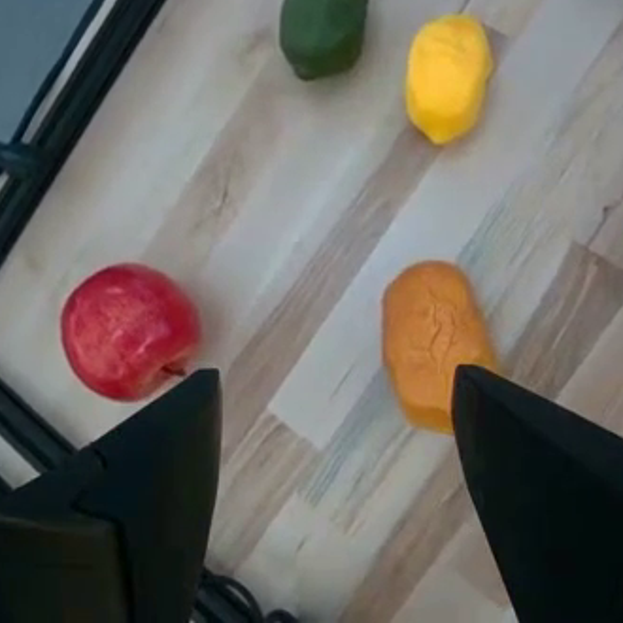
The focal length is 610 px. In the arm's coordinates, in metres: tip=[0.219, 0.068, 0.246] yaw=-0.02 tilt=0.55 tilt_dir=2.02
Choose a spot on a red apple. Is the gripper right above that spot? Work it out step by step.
Red apple: at (129, 329)
Where the gripper would land: (413, 383)
Error right in the picture ≈ -0.155 m
Error up in the picture ≈ 0.029 m
Picture right, in the arm's axes = (cos(yaw), sin(yaw)) = (cos(-0.02), sin(-0.02)) = (1.000, -0.020)
Picture up, in the arm's axes = (-sin(yaw), cos(yaw)) = (0.020, 1.000)
Move = error right * picture right + error up * picture up = -0.155 * (1.000, -0.020) + 0.029 * (0.020, 1.000) = (-0.154, 0.032) m
Target = tip + move = (0.219, 0.068) + (-0.154, 0.032) = (0.065, 0.100) m
Length of the move = sqrt((-0.154)^2 + 0.032^2) = 0.157 m
Lined up (within 0.02 m)? 0.157 >= 0.02, so no
